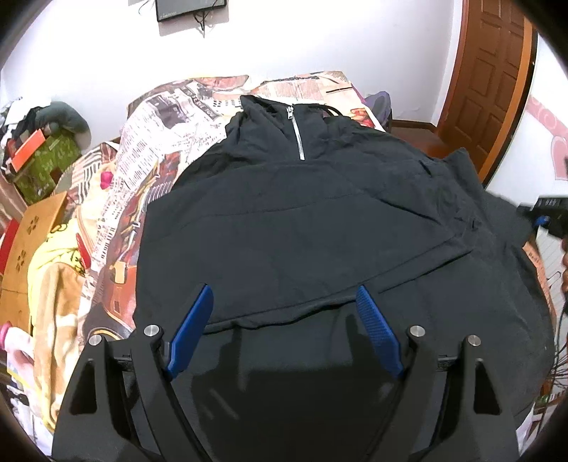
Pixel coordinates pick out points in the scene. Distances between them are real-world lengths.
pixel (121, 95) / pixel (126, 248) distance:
1304mm.
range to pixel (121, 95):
884mm.
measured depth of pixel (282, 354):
144mm.
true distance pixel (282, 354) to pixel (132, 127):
571mm.
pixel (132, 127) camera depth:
400mm.
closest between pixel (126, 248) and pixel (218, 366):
Pixel (218, 366).
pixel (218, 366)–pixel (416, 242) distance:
209mm.
